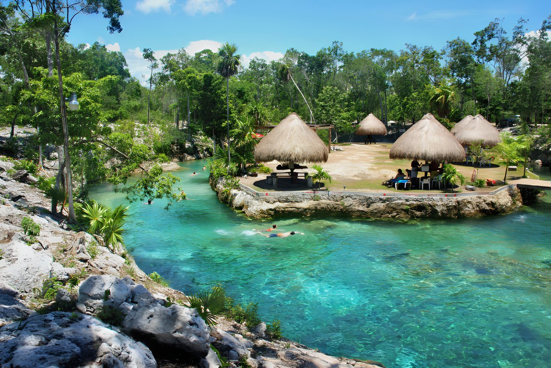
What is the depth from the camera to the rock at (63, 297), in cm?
651.6
